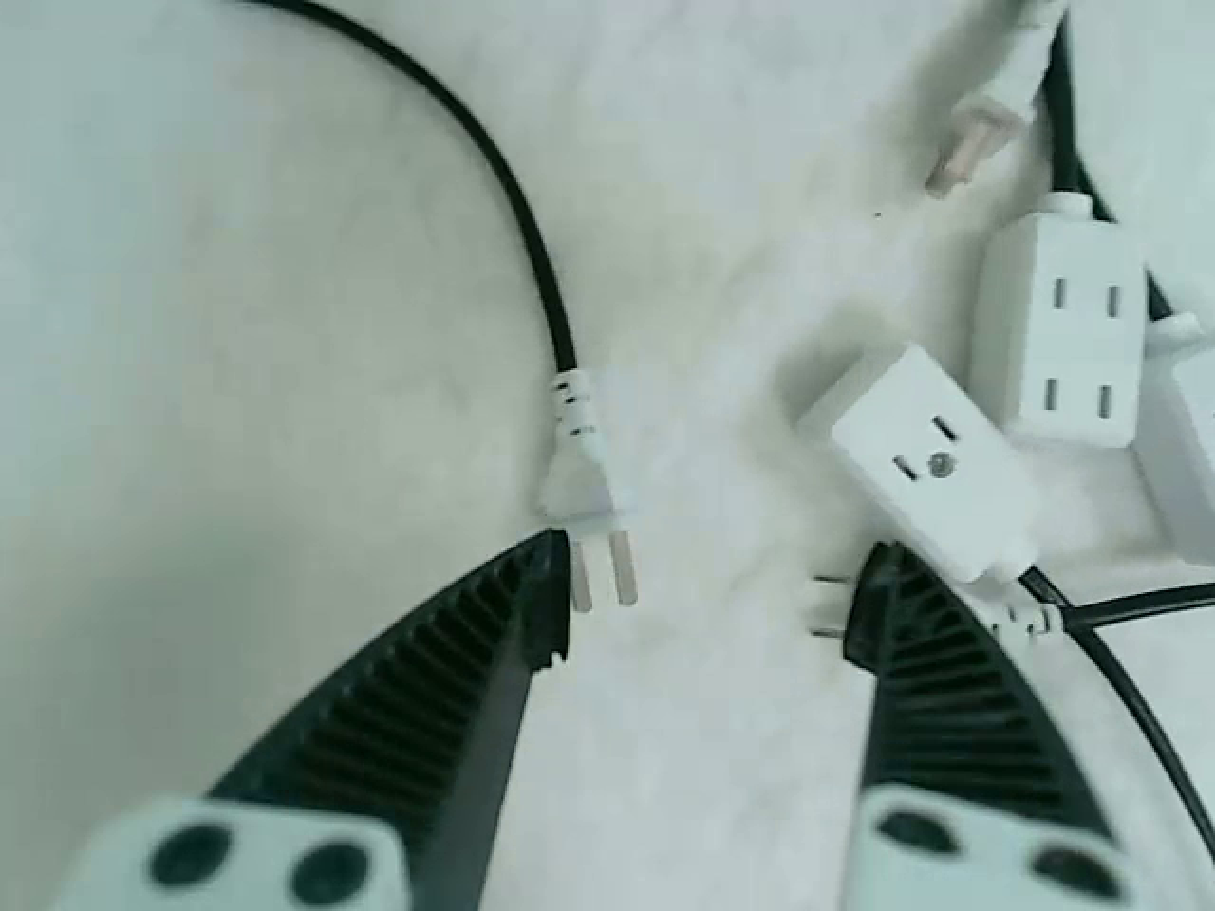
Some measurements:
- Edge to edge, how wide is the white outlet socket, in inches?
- Approx. 1.1 inches.
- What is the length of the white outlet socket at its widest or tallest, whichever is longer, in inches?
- Approx. 2.3 inches.
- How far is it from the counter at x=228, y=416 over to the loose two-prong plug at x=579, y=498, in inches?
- Approx. 3.1 inches.
